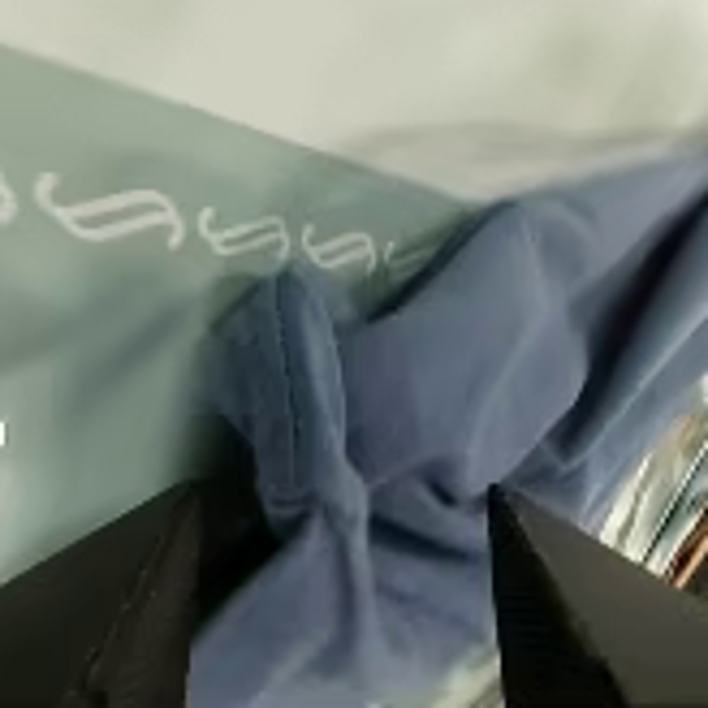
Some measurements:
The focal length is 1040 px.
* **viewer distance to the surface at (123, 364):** 0.19 metres
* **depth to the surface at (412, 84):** 0.22 metres
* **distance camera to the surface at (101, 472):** 0.20 metres
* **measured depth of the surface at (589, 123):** 0.31 metres
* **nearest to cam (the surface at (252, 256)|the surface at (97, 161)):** The surface at (97, 161)
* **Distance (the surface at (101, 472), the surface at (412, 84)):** 0.10 metres
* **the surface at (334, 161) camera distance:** 0.21 metres
